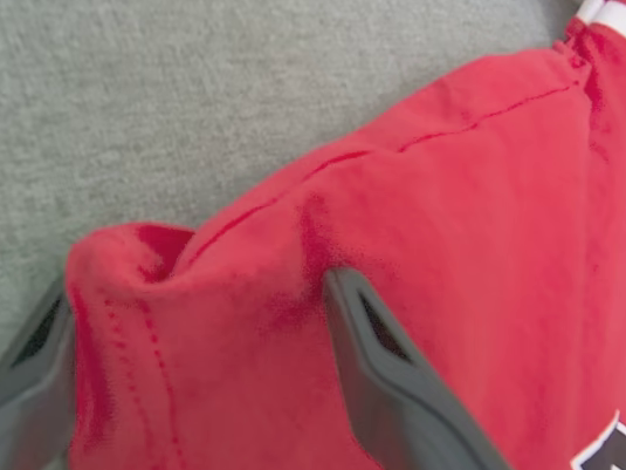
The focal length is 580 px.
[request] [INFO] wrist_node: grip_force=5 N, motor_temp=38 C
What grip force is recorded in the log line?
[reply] The recorded grip force is 5 N.
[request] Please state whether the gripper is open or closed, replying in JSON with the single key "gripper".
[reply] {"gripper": "open"}
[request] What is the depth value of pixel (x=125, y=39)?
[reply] 10.7 cm
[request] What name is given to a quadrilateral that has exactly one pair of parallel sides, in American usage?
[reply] A trapezoid
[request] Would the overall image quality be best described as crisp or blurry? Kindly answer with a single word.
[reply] Blurry
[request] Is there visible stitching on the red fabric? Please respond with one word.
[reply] Yes
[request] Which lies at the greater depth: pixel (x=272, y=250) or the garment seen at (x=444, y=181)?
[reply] the garment seen at (x=444, y=181)
